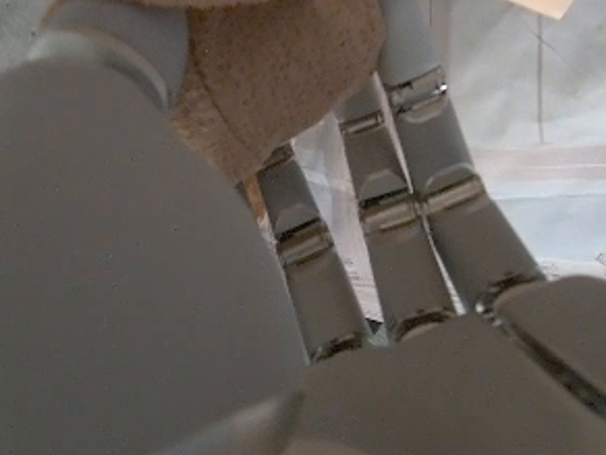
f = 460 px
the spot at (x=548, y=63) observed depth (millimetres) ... 358
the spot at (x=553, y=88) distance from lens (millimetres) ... 362
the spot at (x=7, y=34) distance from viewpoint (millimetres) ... 704
